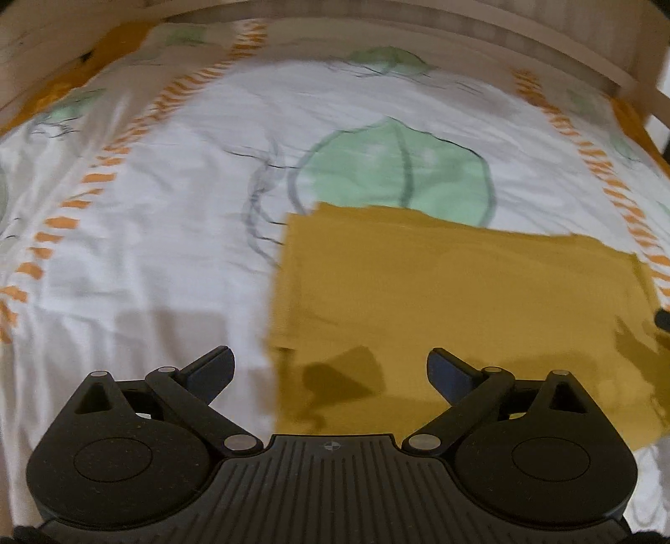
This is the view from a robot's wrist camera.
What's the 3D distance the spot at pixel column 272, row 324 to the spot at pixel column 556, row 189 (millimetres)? 380
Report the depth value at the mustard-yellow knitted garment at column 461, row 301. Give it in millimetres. 220
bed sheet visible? Yes.
